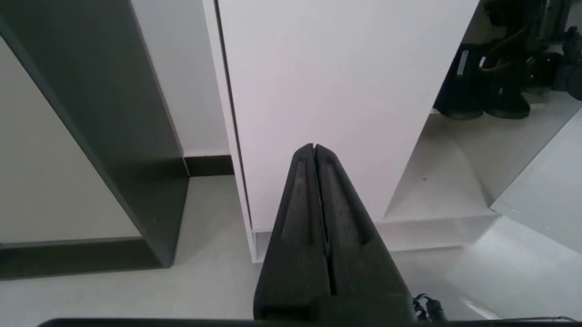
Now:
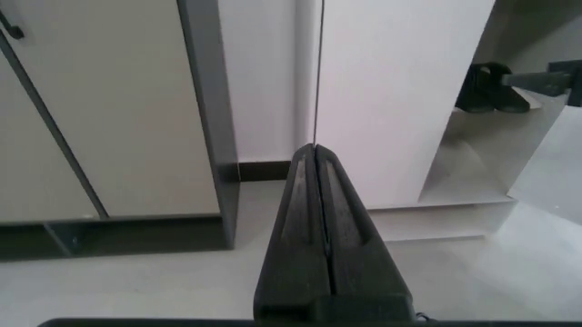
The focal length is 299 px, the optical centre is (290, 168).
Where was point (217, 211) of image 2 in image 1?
[138, 232]
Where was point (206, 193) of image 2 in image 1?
[117, 216]
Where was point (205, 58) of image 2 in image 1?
[71, 51]
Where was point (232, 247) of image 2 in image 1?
[170, 263]
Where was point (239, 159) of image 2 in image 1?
[184, 153]
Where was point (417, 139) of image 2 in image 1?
[379, 154]
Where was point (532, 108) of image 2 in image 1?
[532, 109]
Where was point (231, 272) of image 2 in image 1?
[166, 295]
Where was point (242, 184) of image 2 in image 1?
[191, 180]
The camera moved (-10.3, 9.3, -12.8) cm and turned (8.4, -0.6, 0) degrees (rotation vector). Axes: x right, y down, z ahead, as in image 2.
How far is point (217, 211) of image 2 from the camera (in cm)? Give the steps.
In image 1: (138, 232)
Lens distortion: small
Without the rotation = (138, 232) rotated by (-8.4, 0.6, 0) degrees = (135, 279)
Parallax in x = 135 - 217 = -82 px
Pixels from centre = 135 - 290 = -155 px
Depth = (focal length * move right - pixels from centre * move ahead) / parallax = (299 * (-10.3) - (-155) * (-12.8)) / (-82) = (-3079.7 - 1984) / (-82) = -5063.7 / (-82) = 61.8 cm
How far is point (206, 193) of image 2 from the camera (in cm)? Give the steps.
In image 1: (117, 216)
Lens distortion: small
Without the rotation = (117, 216) rotated by (-8.4, 0.6, 0) degrees = (115, 262)
Parallax in x = 115 - 206 = -91 px
Pixels from centre = 115 - 290 = -175 px
Depth = (focal length * move right - pixels from centre * move ahead) / parallax = (299 * (-10.3) - (-175) * (-12.8)) / (-91) = (-3079.7 - 2240) / (-91) = -5319.7 / (-91) = 58.5 cm
